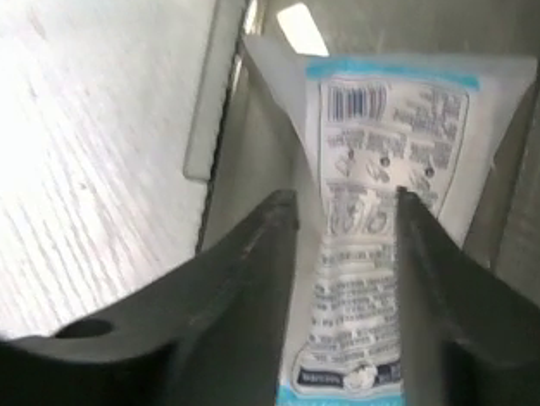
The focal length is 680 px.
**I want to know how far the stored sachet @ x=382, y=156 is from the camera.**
8.5 in

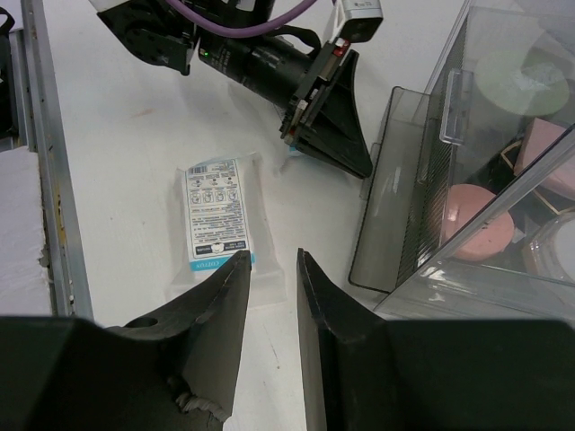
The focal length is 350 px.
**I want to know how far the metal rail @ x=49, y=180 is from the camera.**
16.6 in

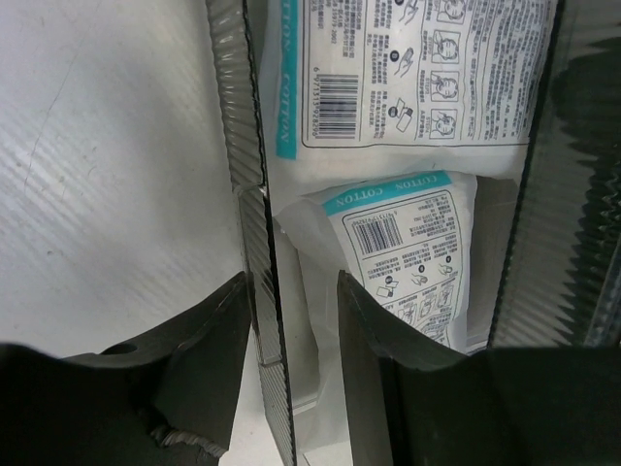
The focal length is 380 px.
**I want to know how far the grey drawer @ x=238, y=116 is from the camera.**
5.4 in

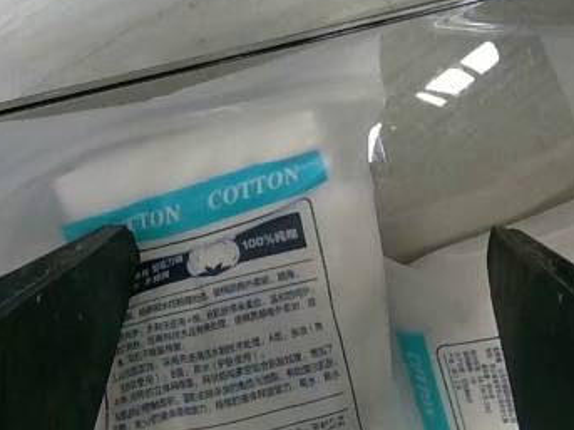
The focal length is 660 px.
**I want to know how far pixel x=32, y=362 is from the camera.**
4.2 in

